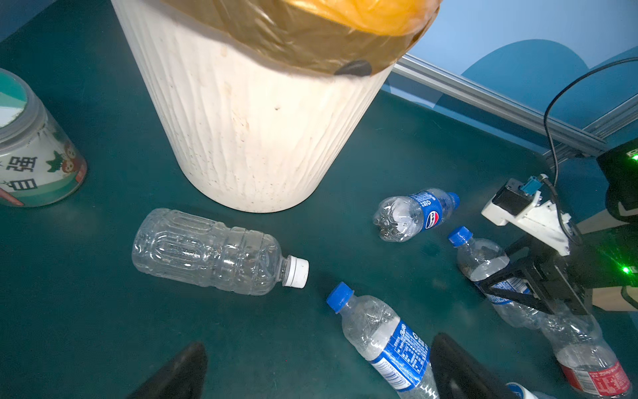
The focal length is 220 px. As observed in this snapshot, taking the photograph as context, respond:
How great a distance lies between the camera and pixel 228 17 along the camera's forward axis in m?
0.102

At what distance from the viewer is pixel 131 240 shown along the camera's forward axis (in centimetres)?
23.5

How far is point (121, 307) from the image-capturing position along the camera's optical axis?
8.27 inches

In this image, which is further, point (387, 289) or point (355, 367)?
point (387, 289)

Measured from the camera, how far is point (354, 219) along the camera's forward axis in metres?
0.333

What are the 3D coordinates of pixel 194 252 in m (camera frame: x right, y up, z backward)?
(-0.106, -0.031, -0.198)

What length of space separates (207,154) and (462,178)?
18.79 inches

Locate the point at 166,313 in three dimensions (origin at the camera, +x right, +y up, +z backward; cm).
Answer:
(-14.6, -9.0, -21.9)

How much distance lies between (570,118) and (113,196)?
2.927 ft

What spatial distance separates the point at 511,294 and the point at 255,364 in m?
0.328

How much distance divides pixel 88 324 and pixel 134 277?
0.151 ft

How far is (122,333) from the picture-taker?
0.203m

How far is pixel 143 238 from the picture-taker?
0.191m

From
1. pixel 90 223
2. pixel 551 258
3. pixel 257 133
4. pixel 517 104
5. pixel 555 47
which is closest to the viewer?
pixel 257 133

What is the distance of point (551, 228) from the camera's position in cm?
25.4

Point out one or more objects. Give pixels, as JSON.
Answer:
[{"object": "white-cap clear bottle", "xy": [213, 248]}]

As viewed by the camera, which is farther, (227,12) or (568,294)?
(568,294)

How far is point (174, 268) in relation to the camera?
0.197 meters
